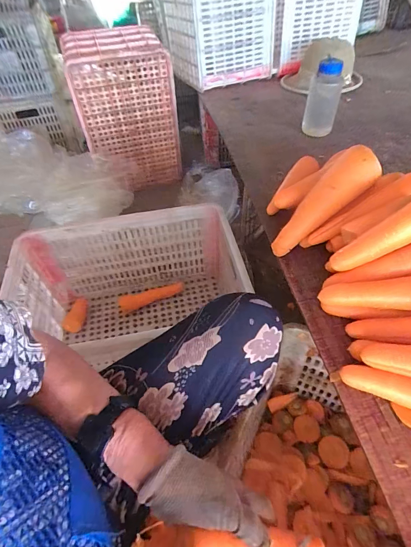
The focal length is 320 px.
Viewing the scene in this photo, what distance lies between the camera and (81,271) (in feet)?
2.922

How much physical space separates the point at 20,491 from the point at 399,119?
1.152 m

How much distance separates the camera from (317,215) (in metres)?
0.560

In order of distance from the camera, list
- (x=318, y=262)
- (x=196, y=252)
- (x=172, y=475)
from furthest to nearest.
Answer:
(x=196, y=252) → (x=318, y=262) → (x=172, y=475)

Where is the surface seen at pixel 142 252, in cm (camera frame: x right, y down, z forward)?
(-17.6, -5.8, 87.8)

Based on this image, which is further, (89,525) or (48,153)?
(48,153)

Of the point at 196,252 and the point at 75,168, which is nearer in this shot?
the point at 196,252

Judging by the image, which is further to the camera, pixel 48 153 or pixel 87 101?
pixel 48 153

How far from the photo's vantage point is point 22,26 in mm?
1130

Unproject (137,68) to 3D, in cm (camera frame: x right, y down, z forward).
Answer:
(-22.0, -66.2, 101.8)

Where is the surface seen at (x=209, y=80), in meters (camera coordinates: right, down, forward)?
(0.015, -0.717, 1.169)

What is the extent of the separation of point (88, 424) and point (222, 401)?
0.531 feet

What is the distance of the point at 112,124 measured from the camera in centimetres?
111.6

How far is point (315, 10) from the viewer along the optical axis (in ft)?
3.450

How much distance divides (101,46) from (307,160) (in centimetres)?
84.5

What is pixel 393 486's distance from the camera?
1.214ft

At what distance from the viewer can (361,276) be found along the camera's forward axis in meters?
0.474

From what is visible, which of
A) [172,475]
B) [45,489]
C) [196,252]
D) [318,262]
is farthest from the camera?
[196,252]

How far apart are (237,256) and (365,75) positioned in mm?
818

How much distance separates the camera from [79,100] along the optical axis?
3.416 ft

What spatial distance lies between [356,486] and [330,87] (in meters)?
0.895

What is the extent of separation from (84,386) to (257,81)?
120.8 centimetres

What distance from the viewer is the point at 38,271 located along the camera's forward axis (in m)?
0.837
